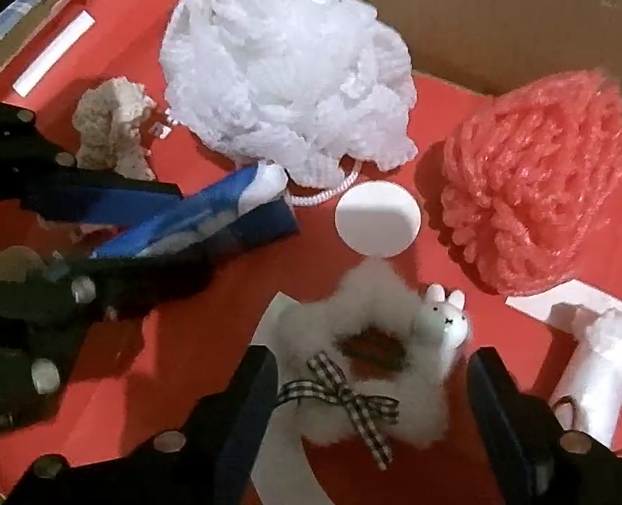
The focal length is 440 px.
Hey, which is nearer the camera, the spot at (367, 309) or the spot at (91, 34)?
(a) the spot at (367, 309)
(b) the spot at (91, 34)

a

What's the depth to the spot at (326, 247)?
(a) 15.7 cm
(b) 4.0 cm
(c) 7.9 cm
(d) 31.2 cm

a

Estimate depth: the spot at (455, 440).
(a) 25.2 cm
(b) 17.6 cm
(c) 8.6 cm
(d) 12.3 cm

d

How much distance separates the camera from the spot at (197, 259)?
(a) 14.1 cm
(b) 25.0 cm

a

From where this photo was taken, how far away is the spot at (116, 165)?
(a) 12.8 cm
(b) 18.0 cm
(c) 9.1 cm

b

